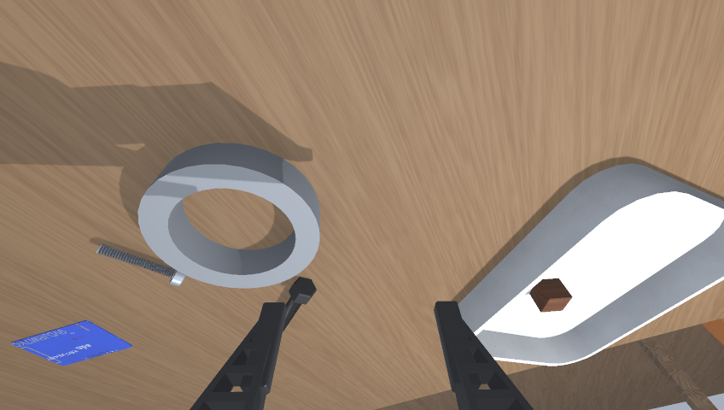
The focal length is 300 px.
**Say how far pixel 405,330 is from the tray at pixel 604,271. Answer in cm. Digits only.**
20.4

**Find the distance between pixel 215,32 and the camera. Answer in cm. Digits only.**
14.2

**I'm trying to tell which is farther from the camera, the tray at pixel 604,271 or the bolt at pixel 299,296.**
tray

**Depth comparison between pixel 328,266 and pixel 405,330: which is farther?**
pixel 405,330

